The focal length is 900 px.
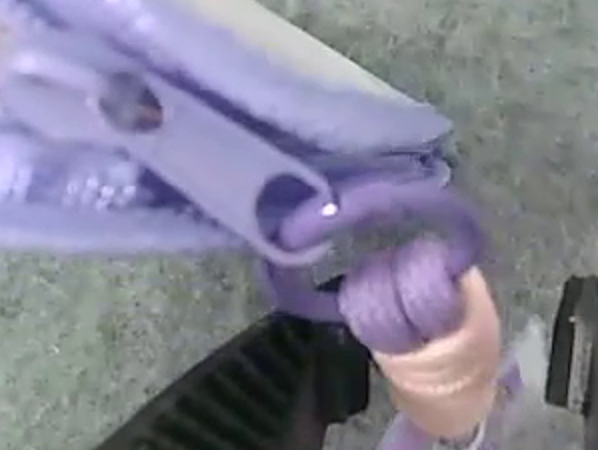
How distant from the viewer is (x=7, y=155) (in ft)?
0.317

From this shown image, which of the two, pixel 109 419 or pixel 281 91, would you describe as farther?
pixel 109 419

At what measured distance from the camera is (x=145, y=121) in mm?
98

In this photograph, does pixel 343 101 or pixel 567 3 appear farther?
pixel 567 3

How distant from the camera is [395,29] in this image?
279 mm

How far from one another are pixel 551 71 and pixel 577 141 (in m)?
0.025

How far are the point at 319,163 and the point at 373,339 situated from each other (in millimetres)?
27

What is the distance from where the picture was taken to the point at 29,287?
273 millimetres

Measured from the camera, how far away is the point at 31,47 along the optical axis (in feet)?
0.307

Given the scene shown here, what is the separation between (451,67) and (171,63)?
0.615ft

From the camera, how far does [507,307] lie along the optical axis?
0.805ft

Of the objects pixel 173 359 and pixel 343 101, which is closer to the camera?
pixel 343 101

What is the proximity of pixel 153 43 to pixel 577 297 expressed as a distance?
72 mm

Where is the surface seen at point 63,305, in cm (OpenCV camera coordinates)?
(-6.5, 2.2, 26.9)

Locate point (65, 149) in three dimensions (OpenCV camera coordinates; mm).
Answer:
(-24, -8, 99)

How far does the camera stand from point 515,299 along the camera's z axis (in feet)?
0.807

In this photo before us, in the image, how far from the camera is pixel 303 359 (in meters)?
0.117
